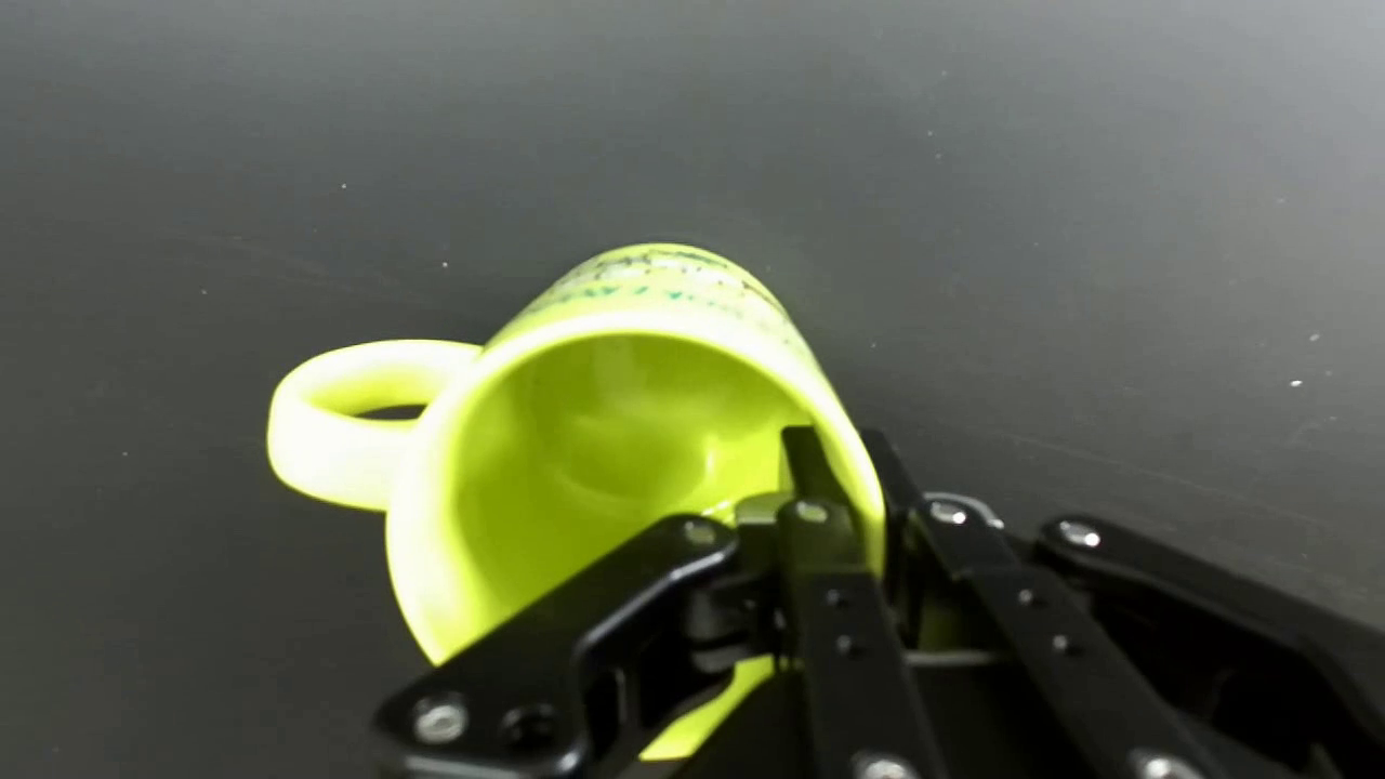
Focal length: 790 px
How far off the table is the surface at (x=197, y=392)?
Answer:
0.000m.
